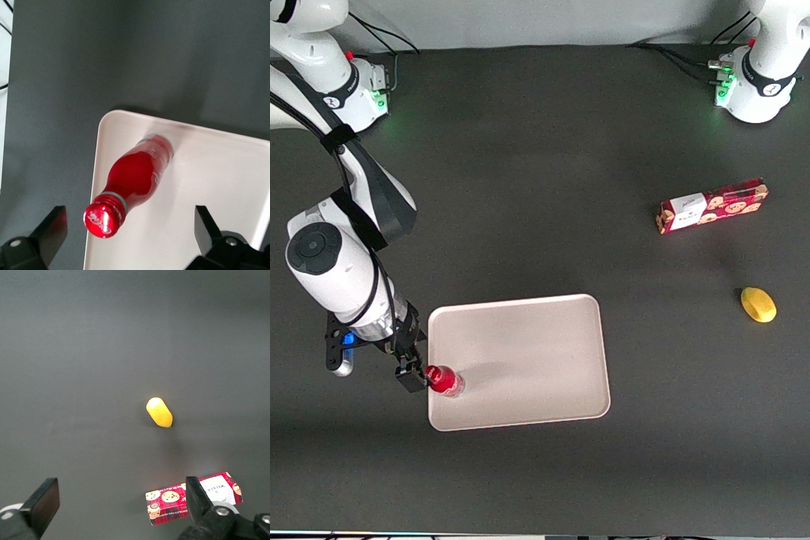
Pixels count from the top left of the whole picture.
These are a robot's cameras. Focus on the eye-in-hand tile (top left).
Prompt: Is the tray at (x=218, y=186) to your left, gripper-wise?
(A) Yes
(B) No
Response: B

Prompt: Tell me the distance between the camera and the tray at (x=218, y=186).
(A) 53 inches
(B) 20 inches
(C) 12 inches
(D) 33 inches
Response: C

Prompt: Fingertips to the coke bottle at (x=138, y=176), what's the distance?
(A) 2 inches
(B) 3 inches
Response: A

